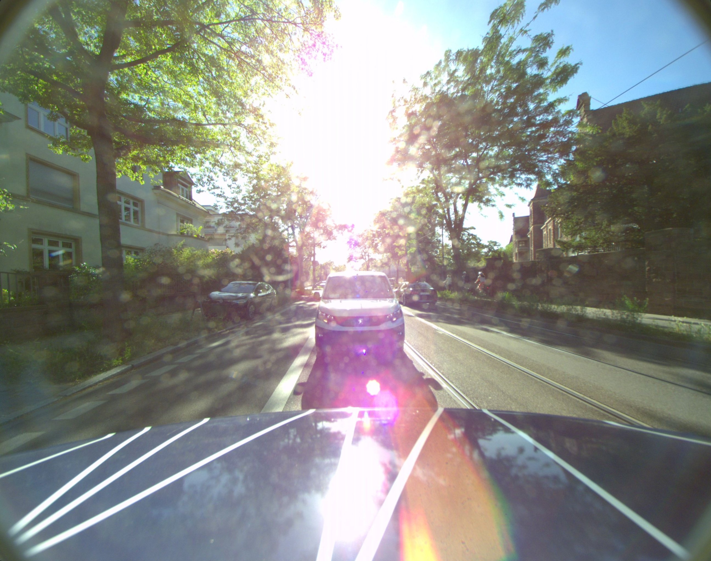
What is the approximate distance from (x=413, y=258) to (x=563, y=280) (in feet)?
102

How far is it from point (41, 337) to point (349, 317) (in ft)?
28.5

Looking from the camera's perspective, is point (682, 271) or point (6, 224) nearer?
point (682, 271)

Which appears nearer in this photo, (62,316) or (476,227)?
(62,316)

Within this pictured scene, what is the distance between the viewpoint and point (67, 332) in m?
7.37

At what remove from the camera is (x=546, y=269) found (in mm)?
12776

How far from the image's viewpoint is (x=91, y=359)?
16.1ft

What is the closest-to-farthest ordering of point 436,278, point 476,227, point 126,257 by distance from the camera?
1. point 126,257
2. point 436,278
3. point 476,227

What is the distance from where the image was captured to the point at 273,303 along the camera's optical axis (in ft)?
43.7

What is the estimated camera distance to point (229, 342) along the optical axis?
7.27 metres

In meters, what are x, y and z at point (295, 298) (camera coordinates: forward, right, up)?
(18.43, -4.57, -1.14)

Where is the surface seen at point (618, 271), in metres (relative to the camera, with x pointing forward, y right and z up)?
(9.46, 9.92, 0.44)

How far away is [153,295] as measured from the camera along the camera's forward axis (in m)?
10.7

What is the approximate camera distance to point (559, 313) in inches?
331

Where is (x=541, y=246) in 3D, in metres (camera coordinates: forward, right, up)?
(54.98, 40.67, 8.15)

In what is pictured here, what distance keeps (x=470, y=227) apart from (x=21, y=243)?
48308 millimetres

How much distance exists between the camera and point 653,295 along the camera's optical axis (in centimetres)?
833

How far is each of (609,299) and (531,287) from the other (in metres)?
4.15

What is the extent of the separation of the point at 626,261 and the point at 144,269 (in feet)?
62.3

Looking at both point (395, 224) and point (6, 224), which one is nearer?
point (6, 224)

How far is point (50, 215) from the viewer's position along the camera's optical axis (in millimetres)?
11330

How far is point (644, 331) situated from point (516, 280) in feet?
30.1

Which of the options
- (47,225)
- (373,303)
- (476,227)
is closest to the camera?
(373,303)
